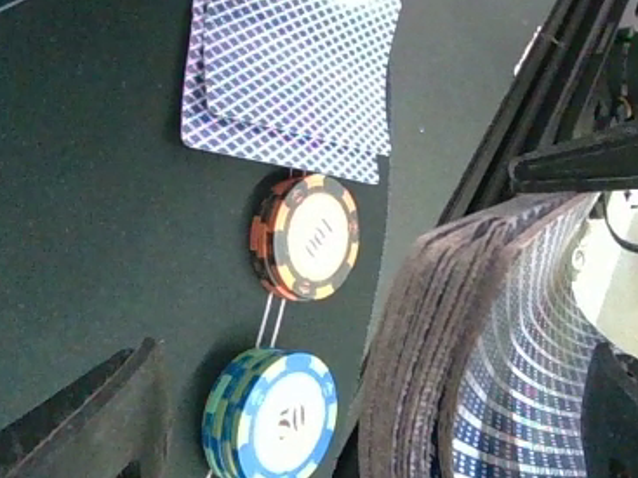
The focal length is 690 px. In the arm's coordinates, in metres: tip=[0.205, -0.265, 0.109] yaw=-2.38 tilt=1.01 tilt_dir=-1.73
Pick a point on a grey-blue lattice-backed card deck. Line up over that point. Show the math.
Grey-blue lattice-backed card deck: at (298, 30)
Going straight down, the gripper lands at: (376, 388)
Offset right in the picture ~ 0.077 m (measured parallel to the ground, though from here the point appears left of the landing spot)
Offset up in the picture ~ 0.083 m
Picture right, in the arm's axes = (cos(yaw), sin(yaw)) = (cos(-2.38), sin(-2.38)) = (-0.724, -0.690)
Picture up, in the arm's axes = (-sin(yaw), cos(yaw)) = (0.690, -0.724)
Move = offset right * picture right + offset up * picture up = 0.077 * (-0.724, -0.690) + 0.083 * (0.690, -0.724) = (0.002, -0.113) m
Goal = tip + move = (0.205, -0.265) + (0.002, -0.113) = (0.207, -0.378) m
Length of the move = sqrt(0.002**2 + (-0.113)**2) = 0.113 m
Lined up already (within 0.02 m)? 0.113 >= 0.02, so no
